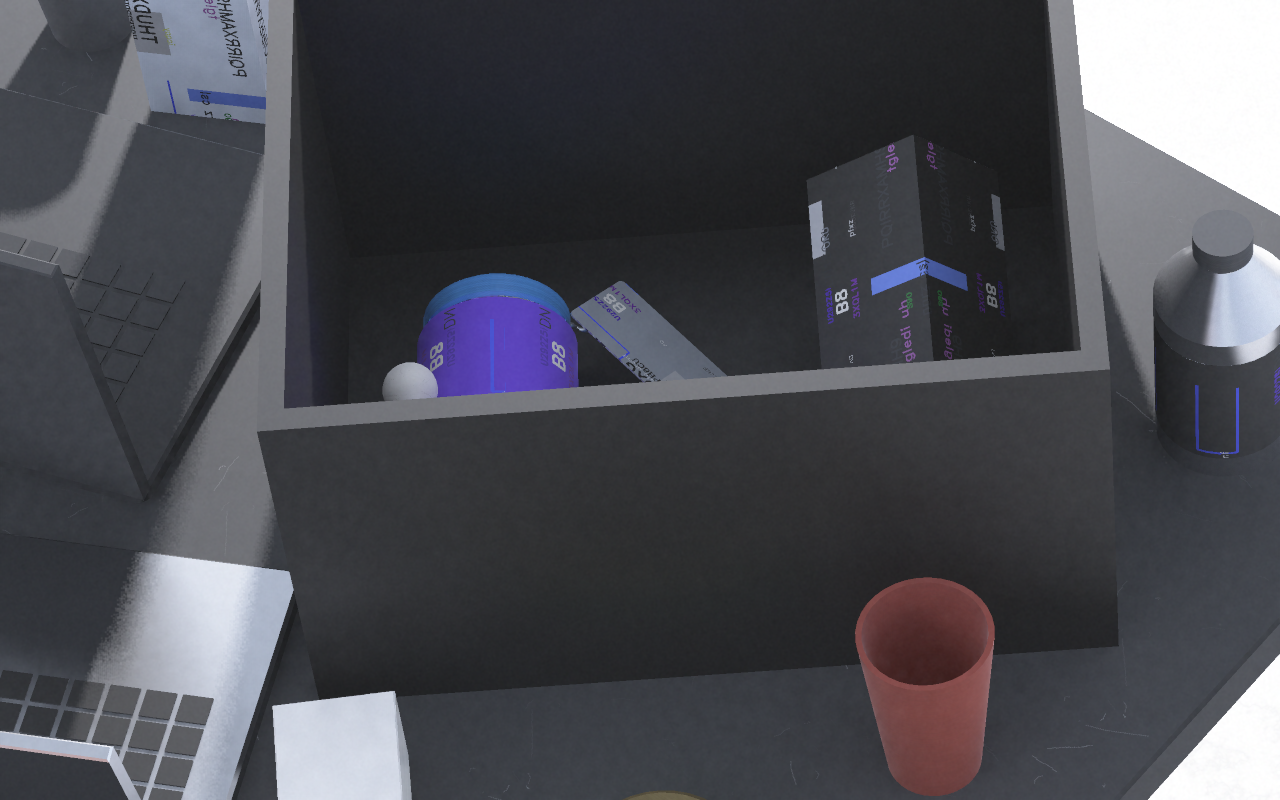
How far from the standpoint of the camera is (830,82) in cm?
277.2

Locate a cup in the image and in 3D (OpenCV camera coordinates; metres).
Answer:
(928,680), at (0.141, 0.137, 2.631)

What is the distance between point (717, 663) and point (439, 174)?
322 mm

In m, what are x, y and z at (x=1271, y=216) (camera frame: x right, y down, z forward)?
(0.333, -0.097, 2.838)

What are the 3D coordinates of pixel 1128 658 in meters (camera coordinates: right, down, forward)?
(0.242, 0.128, 2.669)

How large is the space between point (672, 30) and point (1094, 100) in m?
1.061

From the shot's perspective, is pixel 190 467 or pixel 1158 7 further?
pixel 1158 7

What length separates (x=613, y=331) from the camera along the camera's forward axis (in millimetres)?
2772

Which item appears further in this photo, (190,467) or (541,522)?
(190,467)

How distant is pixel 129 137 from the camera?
115.27 inches

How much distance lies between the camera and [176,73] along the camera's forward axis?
9.591 feet

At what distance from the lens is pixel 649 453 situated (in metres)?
2.544

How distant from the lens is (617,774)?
2652 millimetres

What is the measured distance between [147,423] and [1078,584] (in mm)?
506

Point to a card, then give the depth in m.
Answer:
(642, 337), 2.781 m

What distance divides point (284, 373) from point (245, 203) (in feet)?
1.185

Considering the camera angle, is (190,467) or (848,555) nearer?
(848,555)

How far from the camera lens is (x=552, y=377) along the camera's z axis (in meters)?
2.720

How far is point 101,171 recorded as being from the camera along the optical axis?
2.914 metres
